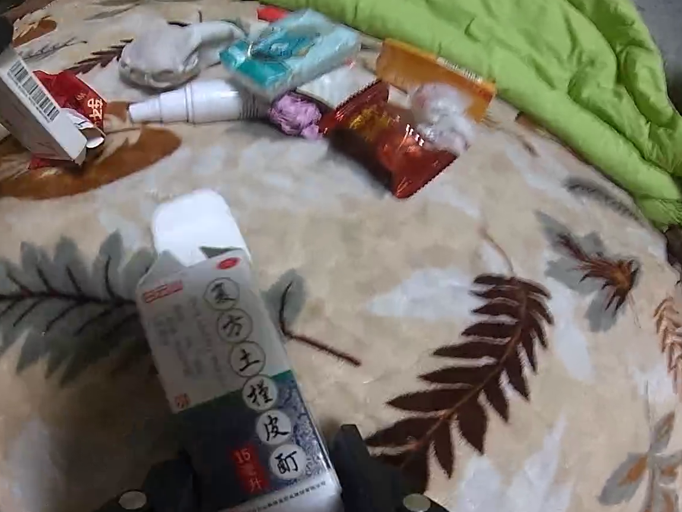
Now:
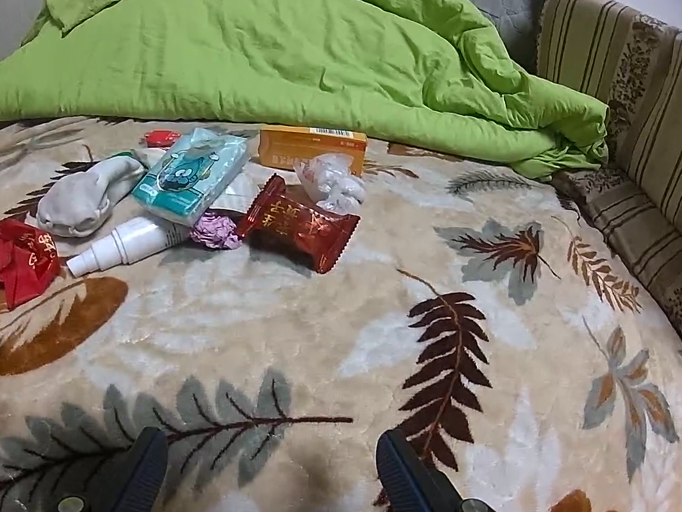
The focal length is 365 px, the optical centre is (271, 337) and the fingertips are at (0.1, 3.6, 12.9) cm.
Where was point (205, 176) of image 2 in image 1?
[301, 54]
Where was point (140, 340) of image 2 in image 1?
[169, 196]
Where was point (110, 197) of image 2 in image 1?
[200, 57]
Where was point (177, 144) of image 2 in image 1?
[283, 19]
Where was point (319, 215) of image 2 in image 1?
[414, 135]
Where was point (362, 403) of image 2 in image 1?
[380, 349]
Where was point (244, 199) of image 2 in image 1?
[337, 94]
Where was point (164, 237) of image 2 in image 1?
[239, 106]
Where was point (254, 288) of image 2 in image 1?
[315, 184]
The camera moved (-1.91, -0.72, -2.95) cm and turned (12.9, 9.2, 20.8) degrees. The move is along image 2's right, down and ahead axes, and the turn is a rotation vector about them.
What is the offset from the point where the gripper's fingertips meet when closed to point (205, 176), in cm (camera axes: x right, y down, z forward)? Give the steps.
In image 1: (301, 54)
Lens distortion: too large to triangulate
Estimated depth ≈ 21.8 cm
Right of the camera ≈ -4.3 cm
Down from the camera ≈ -10.5 cm
From the fingertips = (right, down, depth) − fingertips = (-4.3, -10.5, 21.8) − (0.1, 3.6, 12.9) = (-4.4, -14.1, 8.9) cm
Would the fingertips close on that exact spot? no
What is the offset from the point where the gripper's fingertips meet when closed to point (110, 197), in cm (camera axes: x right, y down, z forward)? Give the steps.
In image 1: (200, 57)
Lens distortion: too large to triangulate
Estimated depth ≈ 27.4 cm
Right of the camera ≈ -13.9 cm
Down from the camera ≈ -12.0 cm
From the fingertips = (right, down, depth) − fingertips = (-13.9, -12.0, 27.4) − (0.1, 3.6, 12.9) = (-14.0, -15.6, 14.5) cm
Would the fingertips close on that exact spot? no
